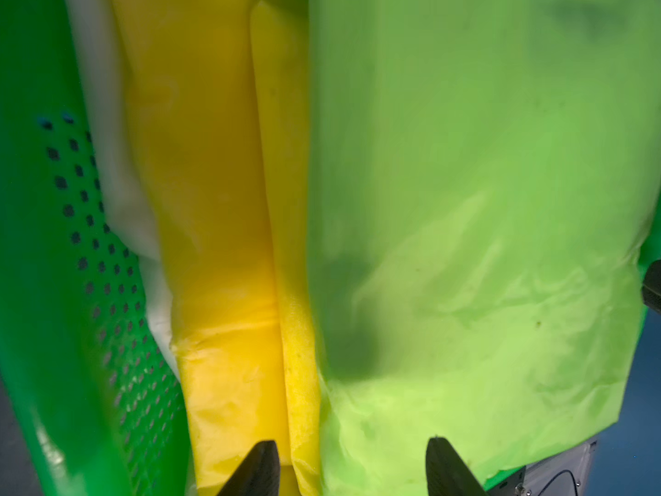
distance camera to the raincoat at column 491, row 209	10.0 cm
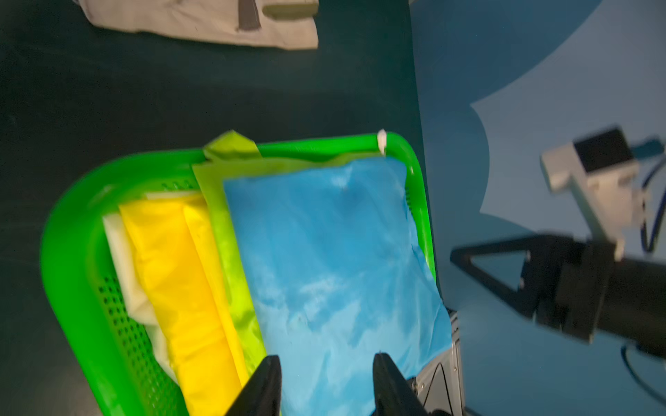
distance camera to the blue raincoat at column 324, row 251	20.6 cm
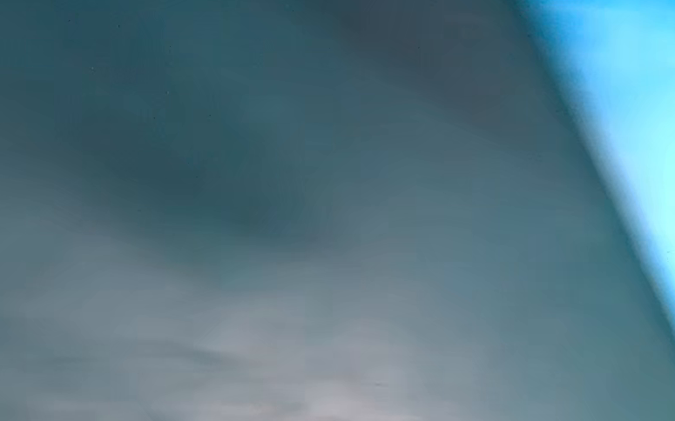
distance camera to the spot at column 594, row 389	16.7 cm
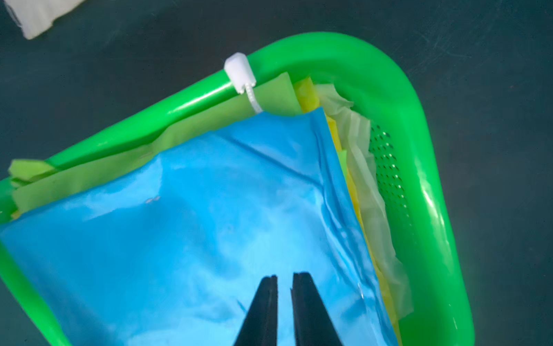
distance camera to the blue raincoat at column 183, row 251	14.3 cm
